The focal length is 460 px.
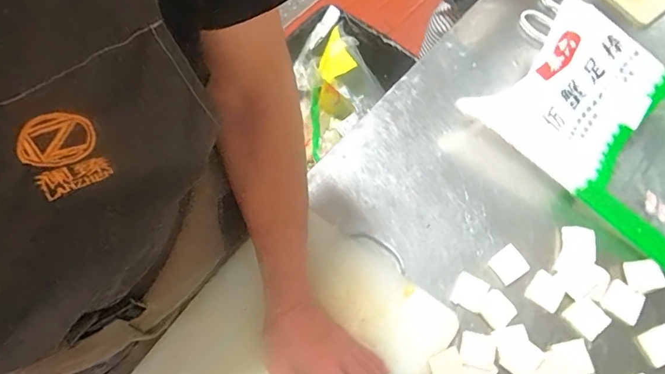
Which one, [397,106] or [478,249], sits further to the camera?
[397,106]

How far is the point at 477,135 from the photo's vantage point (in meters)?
0.73

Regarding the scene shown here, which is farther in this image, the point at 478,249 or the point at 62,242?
the point at 478,249

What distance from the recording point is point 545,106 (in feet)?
2.12

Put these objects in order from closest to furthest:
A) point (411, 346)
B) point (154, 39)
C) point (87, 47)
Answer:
point (87, 47) → point (154, 39) → point (411, 346)

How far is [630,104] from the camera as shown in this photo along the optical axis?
671 millimetres

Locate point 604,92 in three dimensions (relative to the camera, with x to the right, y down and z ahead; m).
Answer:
(0.395, -0.137, 0.664)

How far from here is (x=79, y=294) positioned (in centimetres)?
29.2

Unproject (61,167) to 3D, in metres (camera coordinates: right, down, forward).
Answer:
(-0.140, -0.010, 0.242)

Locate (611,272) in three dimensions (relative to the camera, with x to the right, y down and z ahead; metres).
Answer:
(0.391, 0.120, 0.630)

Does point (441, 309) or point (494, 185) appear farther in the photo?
point (494, 185)

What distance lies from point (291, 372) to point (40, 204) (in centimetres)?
36.2

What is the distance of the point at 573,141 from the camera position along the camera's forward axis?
0.65 m

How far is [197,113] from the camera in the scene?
10.94 inches

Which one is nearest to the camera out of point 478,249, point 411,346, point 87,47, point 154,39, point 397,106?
point 87,47

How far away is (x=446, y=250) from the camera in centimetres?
64.8

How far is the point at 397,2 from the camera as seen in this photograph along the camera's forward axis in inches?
81.00

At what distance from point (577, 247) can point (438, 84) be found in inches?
12.94

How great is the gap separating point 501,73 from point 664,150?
27.1 cm

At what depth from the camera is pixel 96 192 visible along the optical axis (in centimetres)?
26.9

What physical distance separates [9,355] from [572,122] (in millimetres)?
681

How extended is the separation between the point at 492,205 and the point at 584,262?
0.480 ft

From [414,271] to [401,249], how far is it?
0.04m
